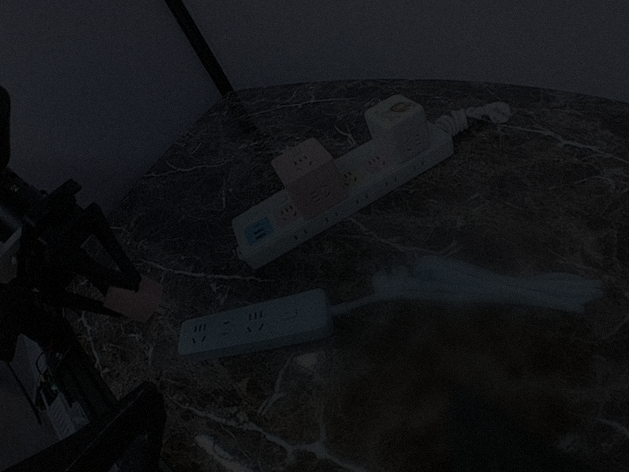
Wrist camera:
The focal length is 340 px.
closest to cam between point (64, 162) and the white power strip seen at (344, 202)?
white power strip seen at (344, 202)
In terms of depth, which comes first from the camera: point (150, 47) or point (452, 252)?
point (452, 252)
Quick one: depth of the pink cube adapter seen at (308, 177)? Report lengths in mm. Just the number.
349
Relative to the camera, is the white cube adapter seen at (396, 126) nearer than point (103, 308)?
No
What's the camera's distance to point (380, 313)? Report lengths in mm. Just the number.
313
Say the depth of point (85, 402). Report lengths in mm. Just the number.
369
